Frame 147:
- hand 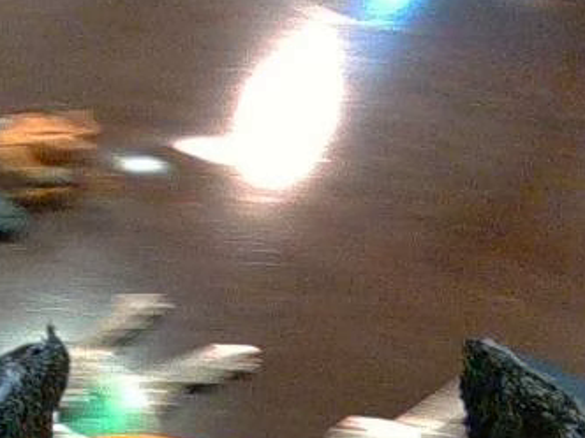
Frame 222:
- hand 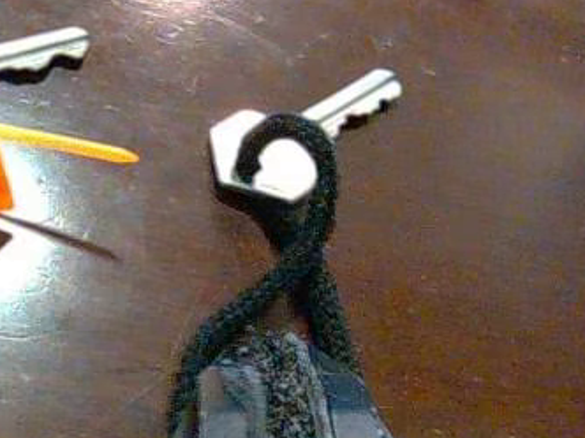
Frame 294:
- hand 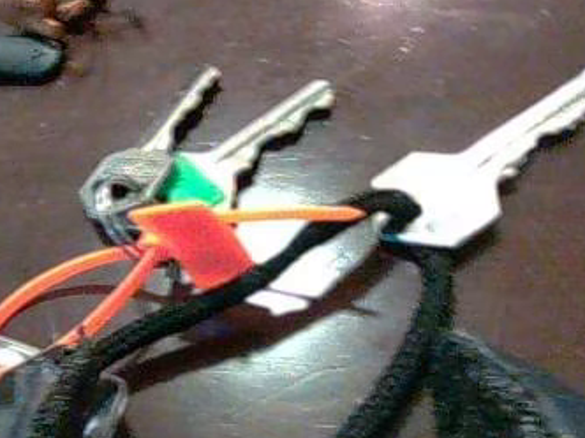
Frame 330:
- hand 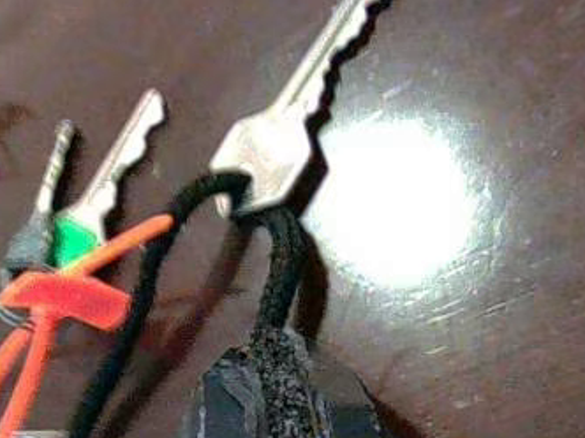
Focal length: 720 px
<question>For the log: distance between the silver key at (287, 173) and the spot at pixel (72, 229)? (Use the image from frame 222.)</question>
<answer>Straight-line distance, the silver key at (287, 173) to the spot at pixel (72, 229): 1.8 inches.</answer>
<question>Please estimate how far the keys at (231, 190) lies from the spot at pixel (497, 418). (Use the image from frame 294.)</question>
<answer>Measured in 3D, the distance from the keys at (231, 190) to the spot at pixel (497, 418) is 3.1 inches.</answer>
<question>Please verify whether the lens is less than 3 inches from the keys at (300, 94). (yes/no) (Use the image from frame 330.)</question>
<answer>no</answer>
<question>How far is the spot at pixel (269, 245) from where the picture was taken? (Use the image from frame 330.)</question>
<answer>In camera coordinates, the spot at pixel (269, 245) has a depth of 4.8 inches.</answer>
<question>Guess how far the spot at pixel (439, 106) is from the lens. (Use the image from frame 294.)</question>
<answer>The distance between the camera and the spot at pixel (439, 106) comes out to 6.5 inches.</answer>
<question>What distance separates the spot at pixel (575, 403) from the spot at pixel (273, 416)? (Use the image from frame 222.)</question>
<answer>distance from the spot at pixel (575, 403) to the spot at pixel (273, 416) is roughly 3.3 inches</answer>
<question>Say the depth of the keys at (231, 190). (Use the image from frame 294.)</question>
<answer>The image puts the keys at (231, 190) at a depth of 5.9 inches.</answer>
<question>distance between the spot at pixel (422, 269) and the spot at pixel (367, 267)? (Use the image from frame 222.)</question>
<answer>The straight-line distance between the spot at pixel (422, 269) and the spot at pixel (367, 267) is 0.5 inches.</answer>
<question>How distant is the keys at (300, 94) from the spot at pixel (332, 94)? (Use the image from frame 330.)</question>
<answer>A string stretched from the spot at pixel (332, 94) to the keys at (300, 94) would measure 0.2 inches.</answer>
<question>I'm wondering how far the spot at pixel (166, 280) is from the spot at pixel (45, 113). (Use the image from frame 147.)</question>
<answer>Measured in 3D, the distance from the spot at pixel (45, 113) to the spot at pixel (166, 280) is 3.9 inches.</answer>
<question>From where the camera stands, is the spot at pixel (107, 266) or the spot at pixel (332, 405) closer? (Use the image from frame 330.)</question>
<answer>Of the spot at pixel (107, 266) and the spot at pixel (332, 405), the one in front from the camera's view is the spot at pixel (332, 405).</answer>
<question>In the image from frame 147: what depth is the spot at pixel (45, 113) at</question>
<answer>The z-distance from the camera to the spot at pixel (45, 113) is 10.5 inches.</answer>
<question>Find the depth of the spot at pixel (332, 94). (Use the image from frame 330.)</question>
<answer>Relative to the camera, the spot at pixel (332, 94) sits at a depth of 5.0 inches.</answer>
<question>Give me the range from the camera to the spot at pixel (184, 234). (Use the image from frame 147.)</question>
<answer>The spot at pixel (184, 234) sits 9.2 inches from the camera.</answer>
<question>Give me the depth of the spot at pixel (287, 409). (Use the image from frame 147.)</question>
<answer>Looking through the camera, the spot at pixel (287, 409) is about 7.3 inches away.</answer>
